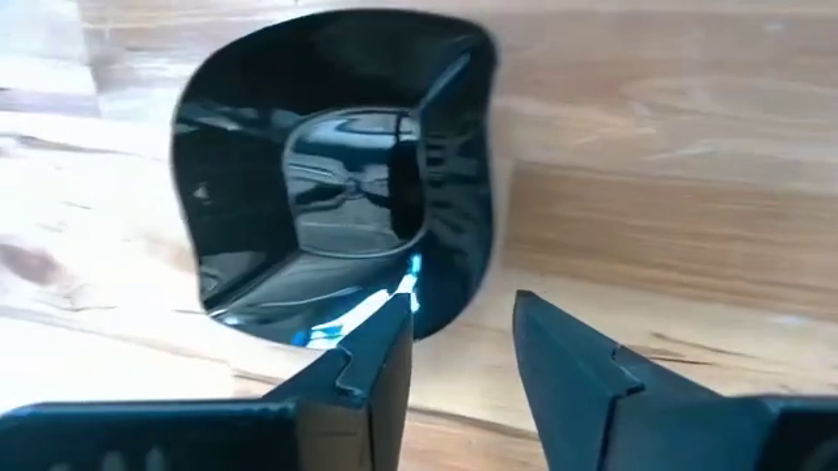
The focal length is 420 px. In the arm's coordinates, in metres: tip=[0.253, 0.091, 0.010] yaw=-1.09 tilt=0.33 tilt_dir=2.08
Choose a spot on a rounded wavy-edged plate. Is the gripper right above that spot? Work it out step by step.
Rounded wavy-edged plate: pixel (327, 170)
Spot straight below the gripper: (480, 281)
Offset right in the image: about -0.045 m
Offset up in the image: about 0.030 m
Image right, in the arm's axes = (cos(yaw), sin(yaw)) = (cos(-1.09), sin(-1.09)) = (0.462, -0.887)
Image up, in the arm's axes = (-sin(yaw), cos(yaw)) = (0.887, 0.462)
Move = offset right * image right + offset up * image up = -0.045 * (0.462, -0.887) + 0.030 * (0.887, 0.462) = (0.006, 0.054) m
Goal = tip + move = (0.253, 0.091) + (0.006, 0.054) = (0.259, 0.145) m
Length of the move = sqrt(0.006^2 + 0.054^2) = 0.054 m
Lined up (within 0.02 m)? 0.054 >= 0.02, so no
